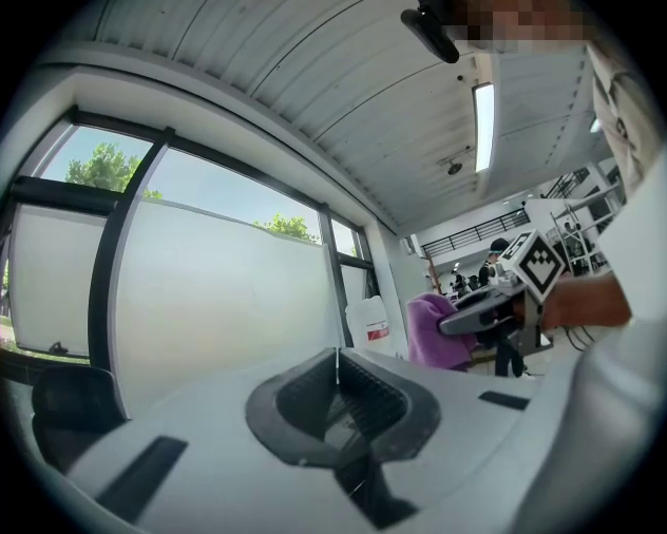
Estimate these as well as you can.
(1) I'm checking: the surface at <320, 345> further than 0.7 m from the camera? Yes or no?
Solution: yes
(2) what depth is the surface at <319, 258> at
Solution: 1.68 m
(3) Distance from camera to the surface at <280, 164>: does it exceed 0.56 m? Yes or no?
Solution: yes
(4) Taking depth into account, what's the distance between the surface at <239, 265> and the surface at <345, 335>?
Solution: 1.18 m
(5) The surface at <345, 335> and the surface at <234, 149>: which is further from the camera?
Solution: the surface at <345, 335>
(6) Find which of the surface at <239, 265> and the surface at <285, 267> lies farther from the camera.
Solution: the surface at <285, 267>
